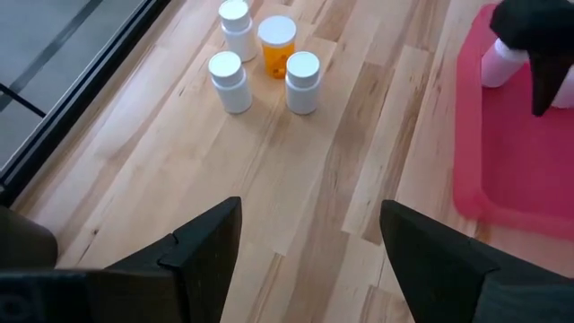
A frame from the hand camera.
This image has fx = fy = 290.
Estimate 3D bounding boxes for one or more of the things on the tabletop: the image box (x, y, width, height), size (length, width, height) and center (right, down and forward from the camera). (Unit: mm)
1. white pill bottle: [285, 51, 36, 64], [38, 37, 70], [18, -86, 342] mm
2. white pill bottle: [208, 51, 45, 63], [41, 37, 70], [-65, -87, 345] mm

